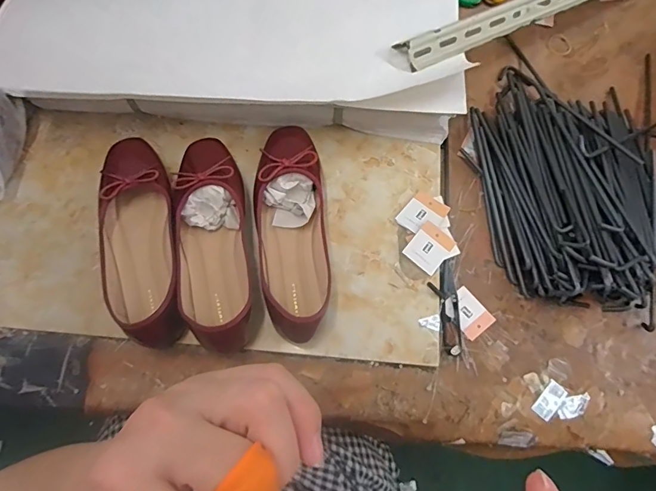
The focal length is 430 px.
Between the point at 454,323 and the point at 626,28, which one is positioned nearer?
the point at 454,323

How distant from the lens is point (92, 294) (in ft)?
1.596

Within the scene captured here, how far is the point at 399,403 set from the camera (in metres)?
0.455

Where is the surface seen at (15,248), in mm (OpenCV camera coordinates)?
(-379, 3, 519)

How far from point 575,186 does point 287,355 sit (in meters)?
0.374

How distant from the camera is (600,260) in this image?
0.438m

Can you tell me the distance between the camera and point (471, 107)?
566 millimetres

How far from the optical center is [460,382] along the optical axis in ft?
1.509

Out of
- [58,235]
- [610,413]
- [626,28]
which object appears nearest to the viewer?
[610,413]

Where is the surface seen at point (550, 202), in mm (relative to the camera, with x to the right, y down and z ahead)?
(250, -49, 482)

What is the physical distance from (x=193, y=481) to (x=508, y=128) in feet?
1.767

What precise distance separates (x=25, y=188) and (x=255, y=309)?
343 millimetres

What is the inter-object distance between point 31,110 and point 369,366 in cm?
55.1

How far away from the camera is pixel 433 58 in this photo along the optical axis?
51.0 cm

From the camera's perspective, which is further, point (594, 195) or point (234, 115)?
point (234, 115)

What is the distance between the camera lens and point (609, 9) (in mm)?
648

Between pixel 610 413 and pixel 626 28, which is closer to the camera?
pixel 610 413

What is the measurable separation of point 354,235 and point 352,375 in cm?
16.1

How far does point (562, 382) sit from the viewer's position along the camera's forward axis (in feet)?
1.507

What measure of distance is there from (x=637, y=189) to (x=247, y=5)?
20.86 inches

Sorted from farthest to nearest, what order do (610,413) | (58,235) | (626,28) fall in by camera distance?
(626,28)
(58,235)
(610,413)

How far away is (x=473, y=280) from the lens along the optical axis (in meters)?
0.503

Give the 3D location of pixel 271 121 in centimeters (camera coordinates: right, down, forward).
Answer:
(-7.4, -16.1, 55.2)
